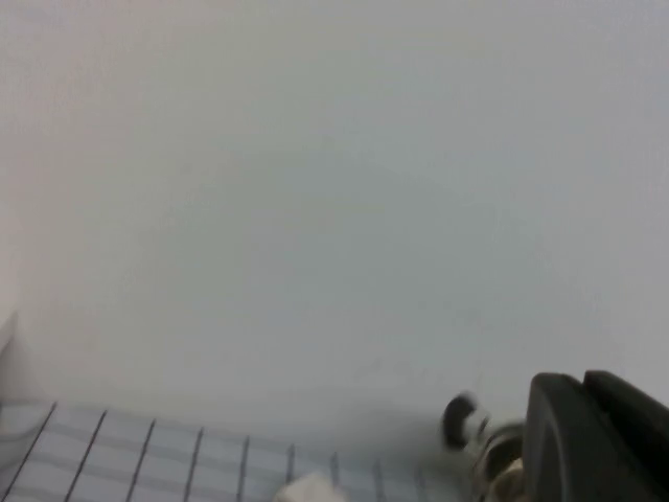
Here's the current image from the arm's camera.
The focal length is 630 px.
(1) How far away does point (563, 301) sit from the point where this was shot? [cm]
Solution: The camera is 65.6 centimetres from point (563, 301).
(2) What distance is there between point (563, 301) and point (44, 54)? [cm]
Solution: It comes to 53.8 centimetres.
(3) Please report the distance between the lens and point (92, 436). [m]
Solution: The camera is 0.629 metres from point (92, 436).
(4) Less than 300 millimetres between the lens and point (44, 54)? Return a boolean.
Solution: False
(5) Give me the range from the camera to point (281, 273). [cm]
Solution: 62.5 centimetres, roughly.
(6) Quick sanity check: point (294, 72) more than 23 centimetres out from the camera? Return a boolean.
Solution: True
